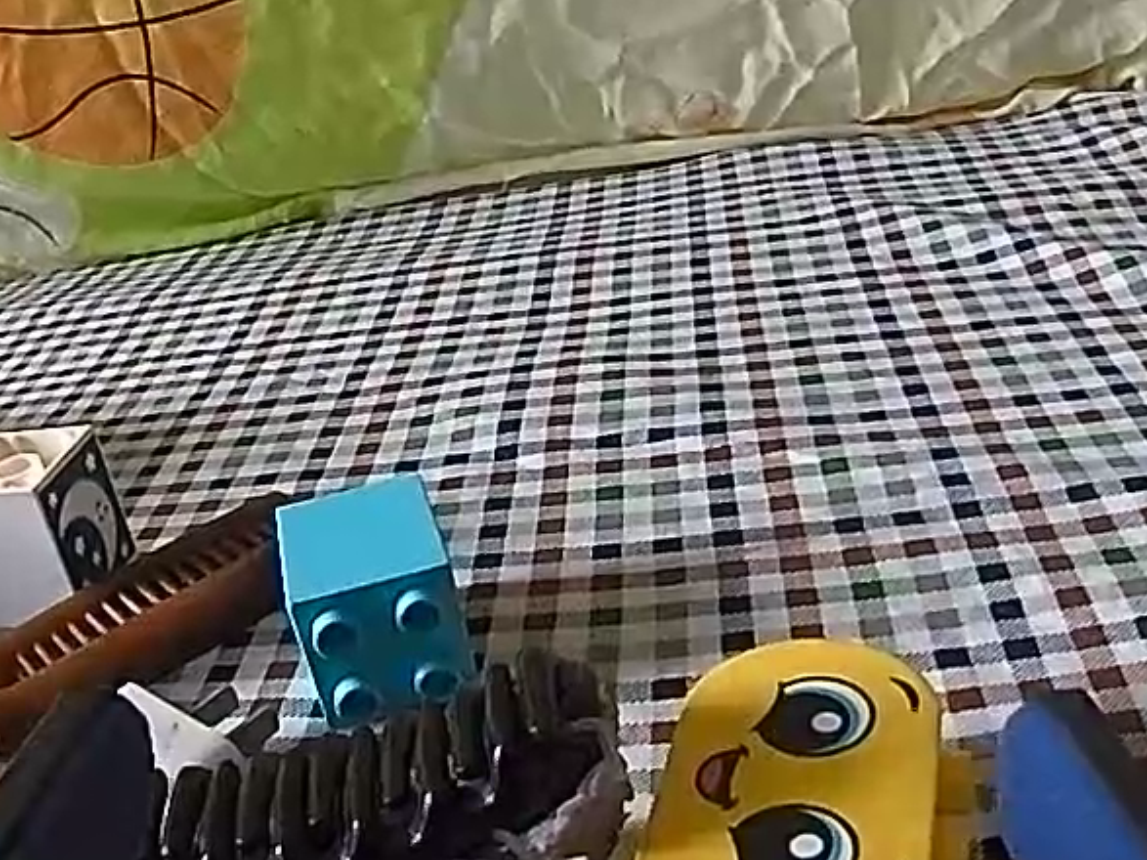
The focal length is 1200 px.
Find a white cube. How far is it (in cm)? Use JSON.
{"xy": [30, 511], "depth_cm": 24.6}
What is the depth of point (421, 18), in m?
0.48
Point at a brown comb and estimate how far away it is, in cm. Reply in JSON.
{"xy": [192, 591], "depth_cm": 25.0}
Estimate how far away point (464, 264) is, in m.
0.45
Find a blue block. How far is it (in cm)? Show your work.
Position in the image: (378, 616)
Edge pixels: (290, 624), (451, 577)
Size in the image = sqrt((451 - 290)**2 + (624 - 577)**2) = 168 px
Real size ~ 3.1 cm
Depth = focal length * real size / size in the image = 1200 * 3.1 / 168 = 22.1 cm
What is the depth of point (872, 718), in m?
0.16
